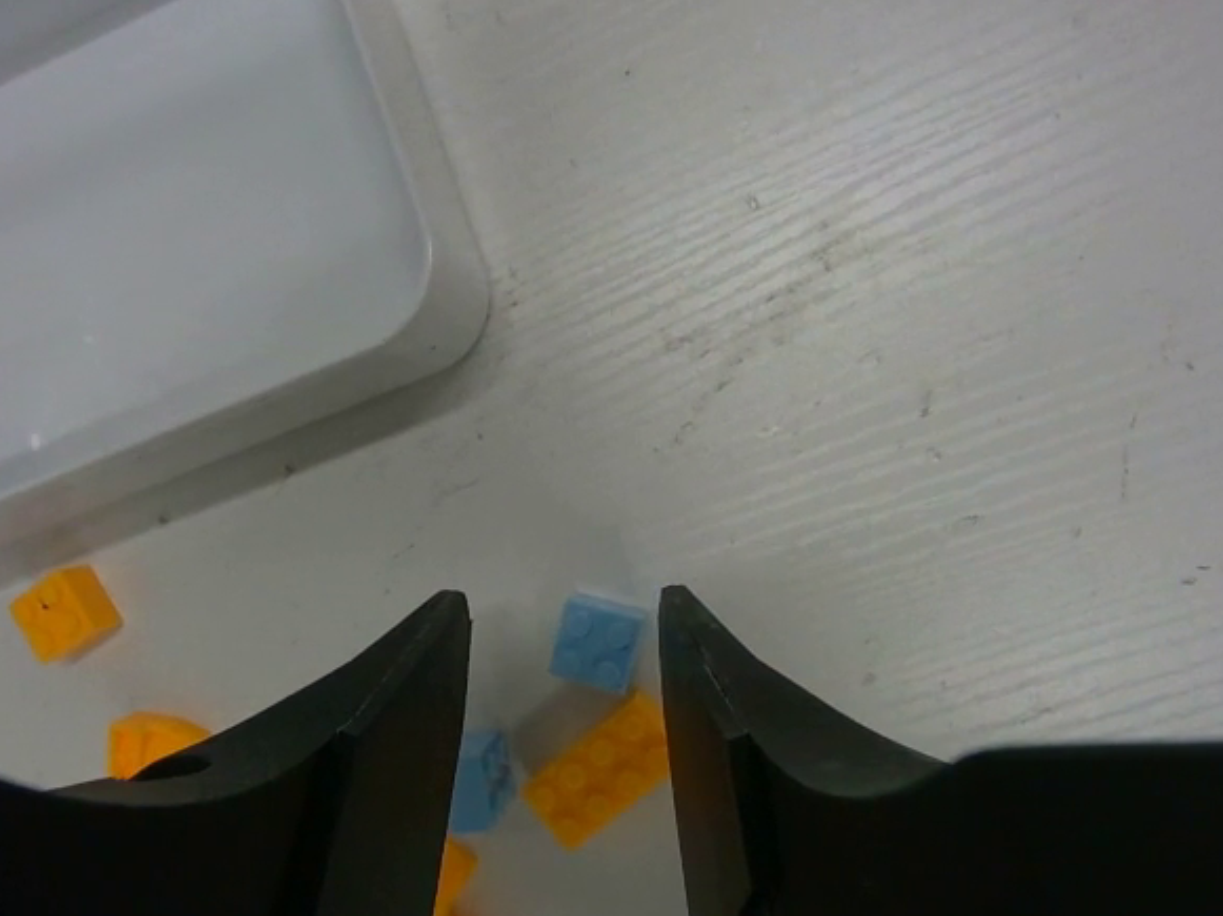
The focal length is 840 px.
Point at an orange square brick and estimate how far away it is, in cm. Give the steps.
Pixel: (66, 613)
Edges: (44, 579), (85, 647)
Size in pixels = sqrt((85 - 44)**2 + (647 - 579)**2) = 79 px
Actual size ~ 1.7 cm
Depth = focal length * actual size / size in pixels = 840 * 1.7 / 79 = 18.1 cm
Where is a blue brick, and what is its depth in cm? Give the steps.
Pixel: (598, 639)
Edges: (588, 684), (609, 600)
Size in pixels = sqrt((609 - 588)**2 + (684 - 600)**2) = 87 px
Actual size ~ 1.7 cm
Depth = focal length * actual size / size in pixels = 840 * 1.7 / 87 = 16.4 cm
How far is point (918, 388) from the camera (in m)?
0.162
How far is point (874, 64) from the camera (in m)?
0.160
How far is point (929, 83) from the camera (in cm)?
15.9
